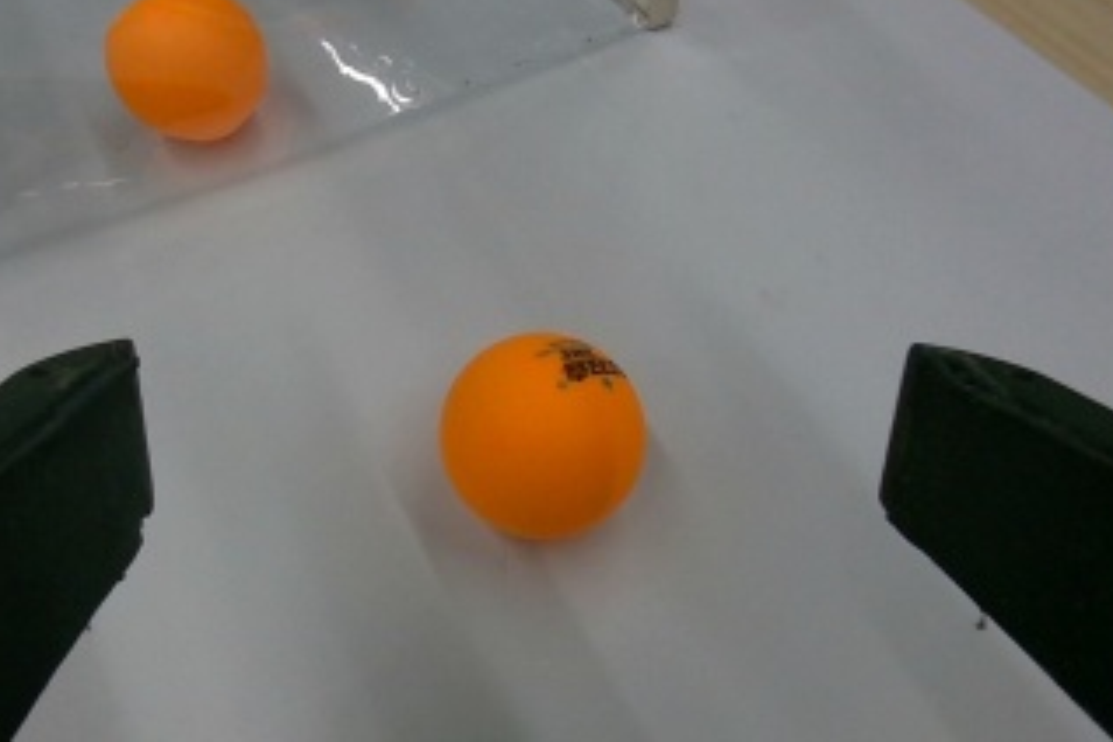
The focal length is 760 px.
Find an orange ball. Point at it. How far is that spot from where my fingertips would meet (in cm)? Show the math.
Where the fingertips would meet: pixel (510, 365), depth ≈ 11.2 cm
Orange ball: pixel (540, 414), depth ≈ 13.3 cm
Forward = object depth - fingertip depth = 13.3 - 11.2 = 2.1 cm
Right of the fingertips ≈ 0.7 cm
Down from the fingertips ≈ 1.0 cm
Distance = √(forward² + right² + down²) = √(2.1² + 0.7² + 1.0²) = 2.4 cm
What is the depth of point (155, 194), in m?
0.201
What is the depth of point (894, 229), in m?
0.204
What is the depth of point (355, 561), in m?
0.154
